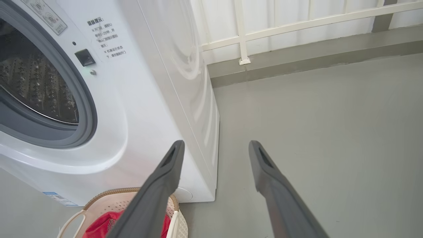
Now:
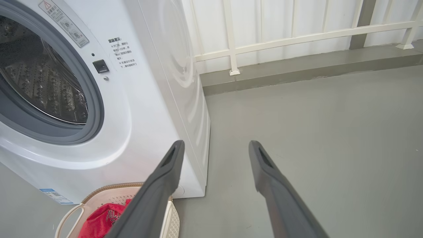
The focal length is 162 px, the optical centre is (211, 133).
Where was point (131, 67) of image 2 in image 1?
[120, 57]
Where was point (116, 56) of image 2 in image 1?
[99, 43]
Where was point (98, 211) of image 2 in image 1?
[98, 221]
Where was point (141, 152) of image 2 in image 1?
[142, 157]
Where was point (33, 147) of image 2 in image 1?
[29, 151]
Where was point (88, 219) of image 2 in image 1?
[87, 231]
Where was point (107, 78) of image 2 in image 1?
[94, 72]
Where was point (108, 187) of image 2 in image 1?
[111, 191]
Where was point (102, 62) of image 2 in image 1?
[86, 53]
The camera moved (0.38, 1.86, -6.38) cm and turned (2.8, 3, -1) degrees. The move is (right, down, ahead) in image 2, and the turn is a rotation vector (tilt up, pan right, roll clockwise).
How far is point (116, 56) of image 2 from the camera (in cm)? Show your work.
In image 1: (99, 43)
Lens distortion: small
Without the rotation = (99, 43) rotated by (-2.8, -3, 1) degrees = (91, 48)
Parallax in x = 91 − 116 = -25 px
Pixels from centre = 91 − 211 = -120 px
Depth = (focal length × move right − pixels from centre × move ahead) / parallax = (162 × 0.38 − (-120) × (-6.38)) / (-25) = (61.56 − 765.6) / (-25) = -704.04 / (-25) = 28.2 cm
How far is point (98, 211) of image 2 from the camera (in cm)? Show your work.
In image 1: (98, 221)
Lens distortion: small
Without the rotation = (98, 221) rotated by (-2.8, -3, 1) degrees = (80, 233)
Parallax in y = 233 − 211 = 22 px
Pixels from centre = 233 − 133 = 100 px
Depth = (focal length × move down − pixels from centre × move ahead) / parallax = (162 × 1.86 − 100 × (-6.38)) / 22 = (301.32 − (-638)) / 22 = 939.32 / 22 = 42.7 cm
